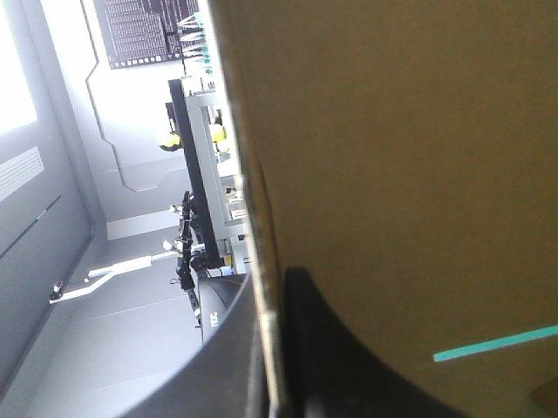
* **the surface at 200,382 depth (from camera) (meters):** 0.068
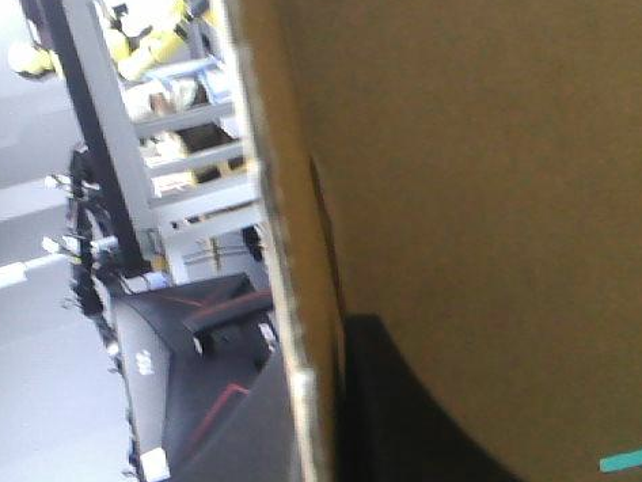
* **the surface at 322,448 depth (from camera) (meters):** 0.079
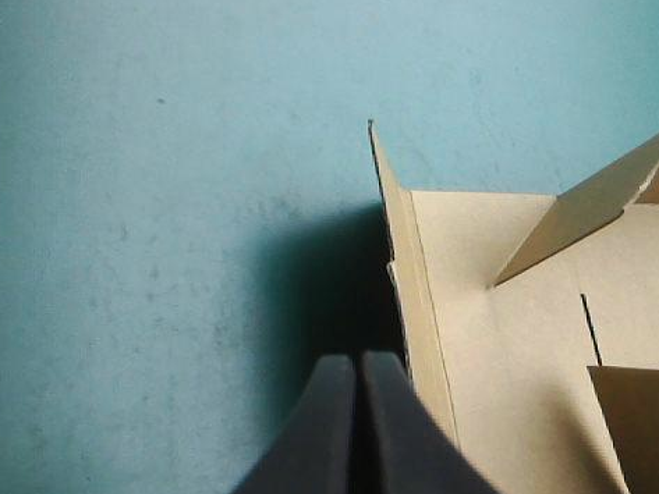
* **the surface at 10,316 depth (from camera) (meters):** 0.261
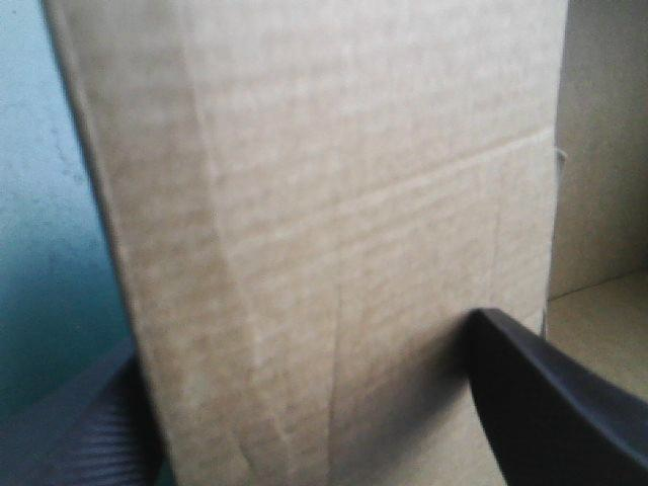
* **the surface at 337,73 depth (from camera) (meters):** 0.080
